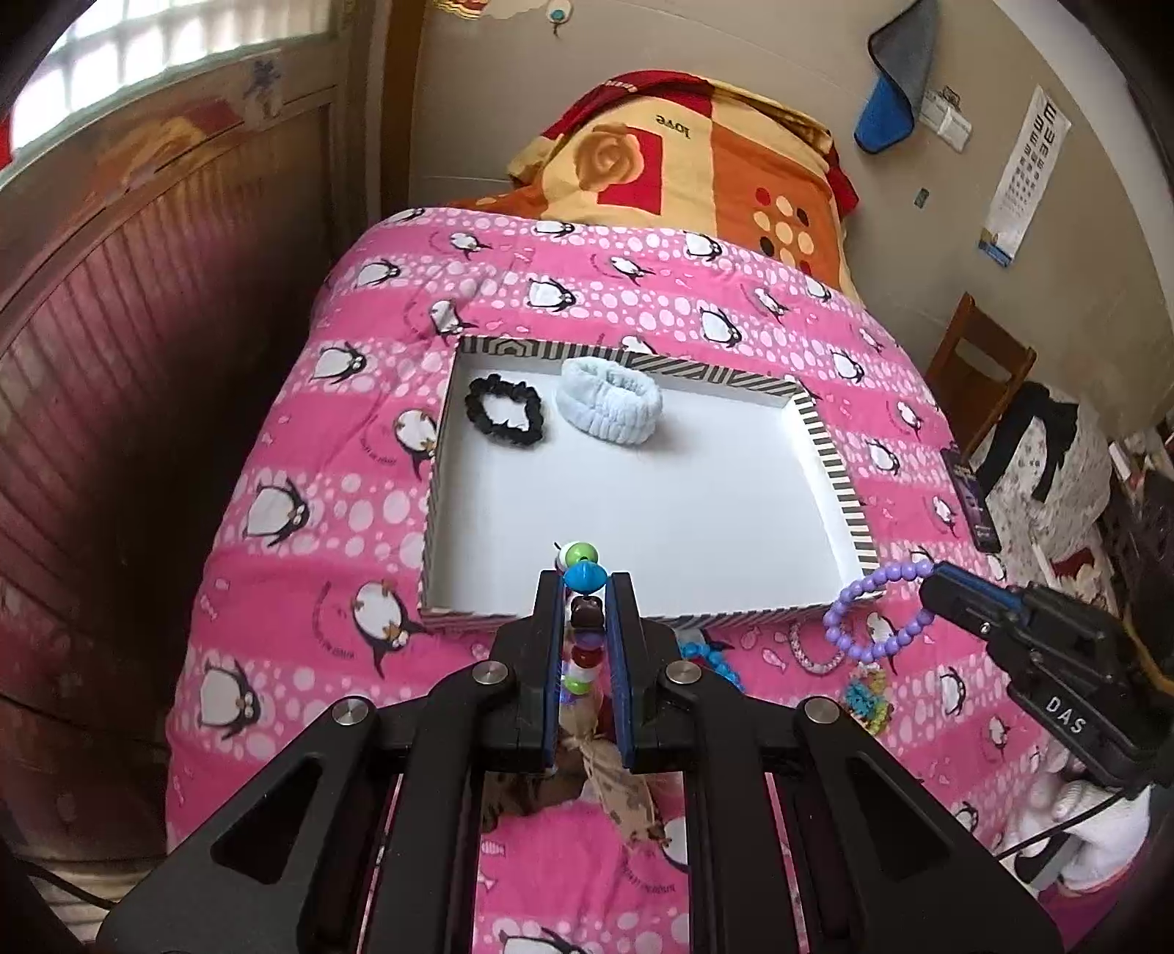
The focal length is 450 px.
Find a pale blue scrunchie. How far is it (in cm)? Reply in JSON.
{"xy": [610, 401], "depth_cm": 33.0}
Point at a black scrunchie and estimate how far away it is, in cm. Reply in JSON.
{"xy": [505, 408], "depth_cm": 35.1}
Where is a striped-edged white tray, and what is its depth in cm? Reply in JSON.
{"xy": [826, 456], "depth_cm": 36.8}
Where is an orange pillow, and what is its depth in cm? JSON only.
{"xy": [698, 162], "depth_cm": 53.4}
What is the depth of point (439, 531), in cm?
27.3
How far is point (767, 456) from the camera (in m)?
0.387
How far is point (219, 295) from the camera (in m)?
0.326
